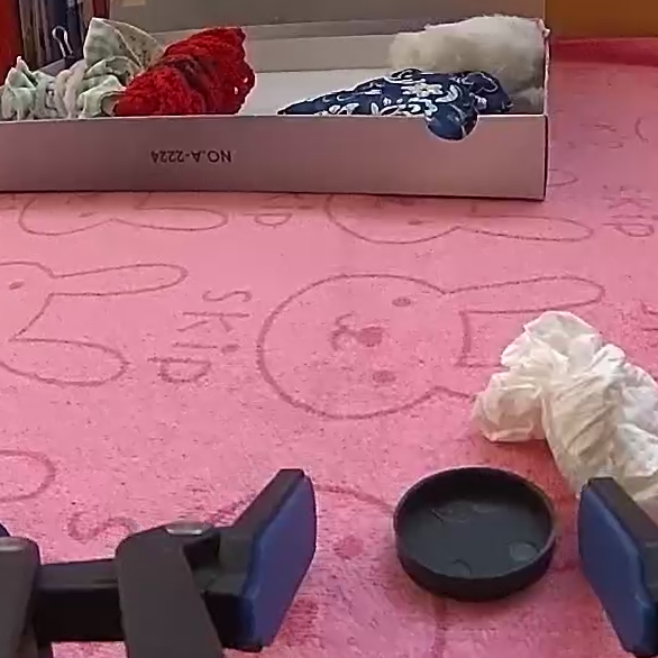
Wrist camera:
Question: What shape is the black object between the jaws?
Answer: It is round, like a shallow dish with a raised rim.

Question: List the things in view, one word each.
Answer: box, scrunchies, tissue, lid, cloth, gripper

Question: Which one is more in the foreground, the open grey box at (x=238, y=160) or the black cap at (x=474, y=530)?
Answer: the black cap

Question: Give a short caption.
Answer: Gripper over a pink bunny-print cloth

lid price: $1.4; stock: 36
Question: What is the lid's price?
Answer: The lid's price is $1.4.

